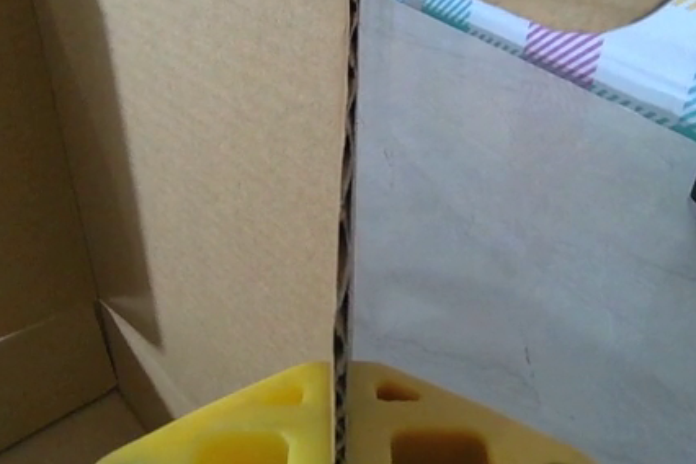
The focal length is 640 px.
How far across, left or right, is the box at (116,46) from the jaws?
left by 4.5cm
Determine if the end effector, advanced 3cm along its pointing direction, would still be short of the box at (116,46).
yes
